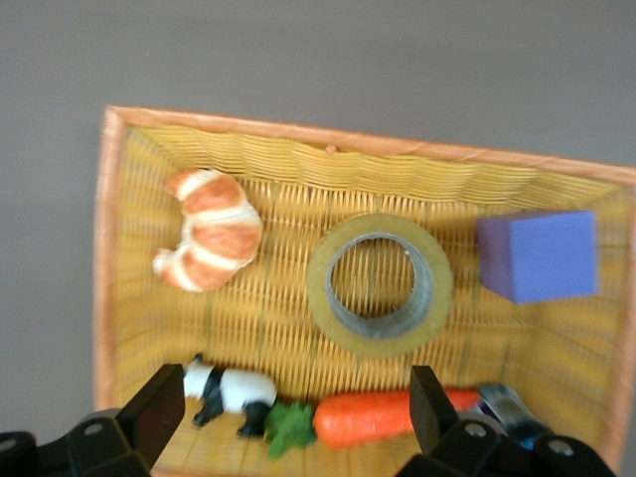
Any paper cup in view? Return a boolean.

false

Report the depth value at the toy panda. I need it in mm. Roughly is fine. Reply in plain English.

321 mm from the camera.

